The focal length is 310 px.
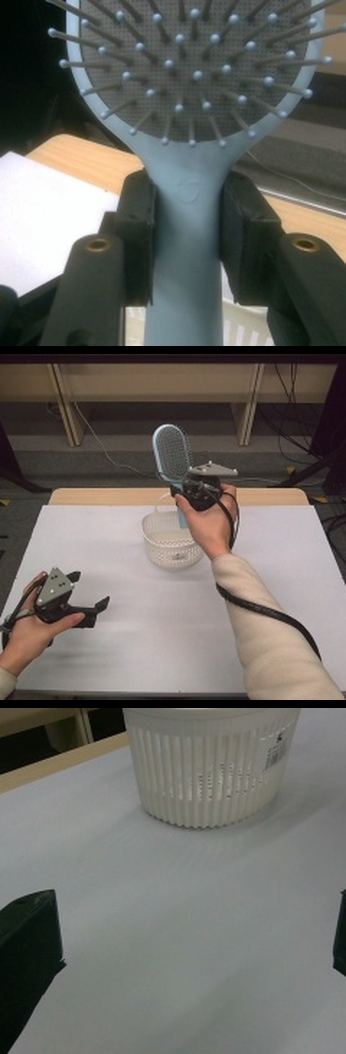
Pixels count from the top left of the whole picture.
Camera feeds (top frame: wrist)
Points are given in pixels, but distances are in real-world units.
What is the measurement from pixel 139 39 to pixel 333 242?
340 millimetres

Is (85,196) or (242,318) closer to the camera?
(242,318)

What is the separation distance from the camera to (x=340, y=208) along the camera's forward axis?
133.3 centimetres

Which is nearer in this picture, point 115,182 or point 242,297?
point 242,297

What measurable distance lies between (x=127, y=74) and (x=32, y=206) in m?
0.350

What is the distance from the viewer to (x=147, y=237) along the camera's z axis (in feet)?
0.247

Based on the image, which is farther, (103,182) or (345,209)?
(345,209)

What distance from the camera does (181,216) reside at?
0.298 ft

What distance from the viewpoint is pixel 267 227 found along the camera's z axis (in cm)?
7.6

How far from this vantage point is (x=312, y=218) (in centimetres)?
37.3

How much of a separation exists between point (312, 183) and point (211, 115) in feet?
4.863

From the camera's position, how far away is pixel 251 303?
8.1cm

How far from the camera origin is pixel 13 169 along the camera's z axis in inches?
17.45

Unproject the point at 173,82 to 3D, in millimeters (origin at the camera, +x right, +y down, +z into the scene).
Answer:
(0, -24, 84)

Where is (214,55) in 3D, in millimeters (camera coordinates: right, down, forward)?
(11, -31, 82)

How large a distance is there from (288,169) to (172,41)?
4.977 ft

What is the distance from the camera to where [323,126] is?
5.495 ft

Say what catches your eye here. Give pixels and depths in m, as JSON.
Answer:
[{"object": "hairbrush", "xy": [191, 71], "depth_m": 0.083}]
